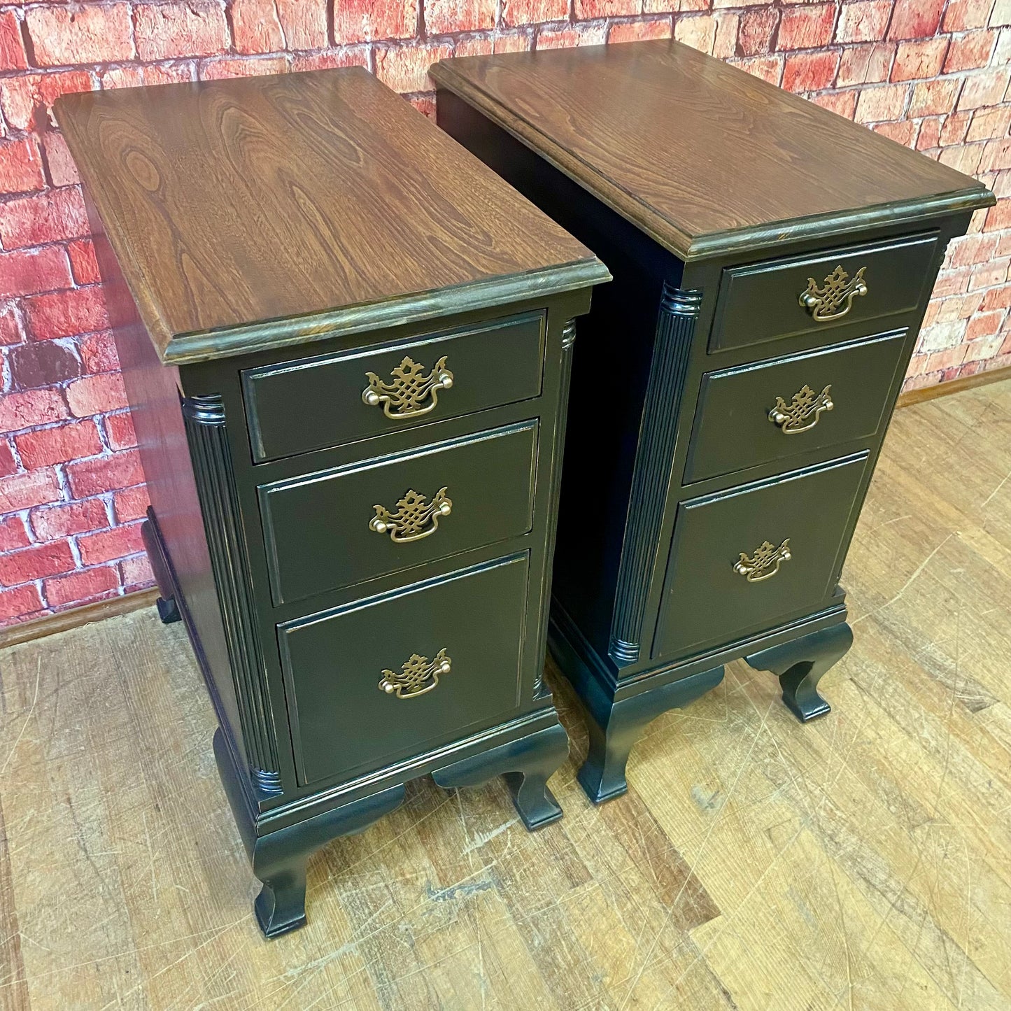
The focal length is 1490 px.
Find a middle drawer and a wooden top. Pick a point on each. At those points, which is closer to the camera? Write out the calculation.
Middle drawer: pixel (397, 511), depth ≈ 126.8 cm
Wooden top: pixel (702, 145), depth ≈ 142.1 cm
Compare the depths: 126.8 < 142.1
Closer: middle drawer
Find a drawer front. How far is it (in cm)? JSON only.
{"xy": [390, 386], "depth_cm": 119.8}
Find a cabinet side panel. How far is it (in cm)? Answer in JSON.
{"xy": [169, 469], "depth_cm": 138.8}
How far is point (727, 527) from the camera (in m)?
1.481
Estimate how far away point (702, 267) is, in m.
1.273
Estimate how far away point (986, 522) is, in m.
2.099
